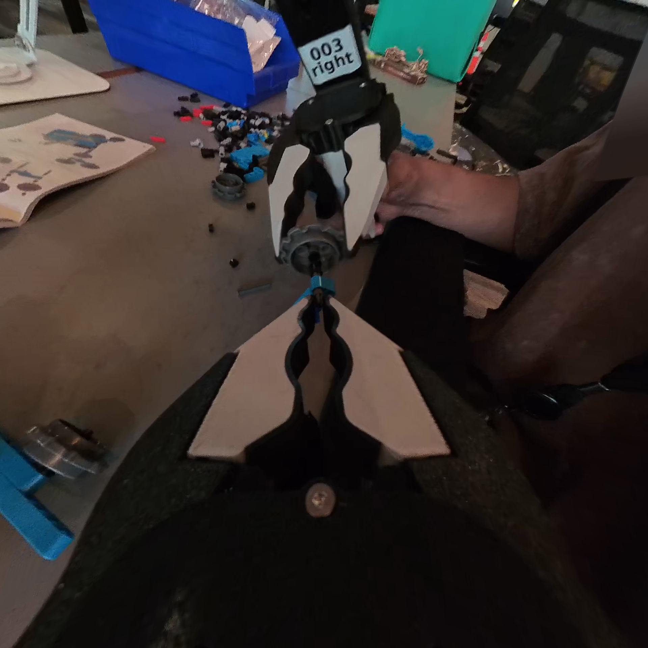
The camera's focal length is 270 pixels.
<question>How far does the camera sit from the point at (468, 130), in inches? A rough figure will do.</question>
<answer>~44 in</answer>
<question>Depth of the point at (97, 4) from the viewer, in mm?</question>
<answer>~425 mm</answer>
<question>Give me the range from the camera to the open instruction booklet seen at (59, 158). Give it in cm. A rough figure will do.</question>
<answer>~29 cm</answer>
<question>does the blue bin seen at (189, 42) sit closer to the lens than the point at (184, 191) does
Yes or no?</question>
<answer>no</answer>
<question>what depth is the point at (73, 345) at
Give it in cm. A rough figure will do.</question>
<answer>~19 cm</answer>
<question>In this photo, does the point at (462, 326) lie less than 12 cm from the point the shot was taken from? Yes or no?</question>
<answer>no</answer>
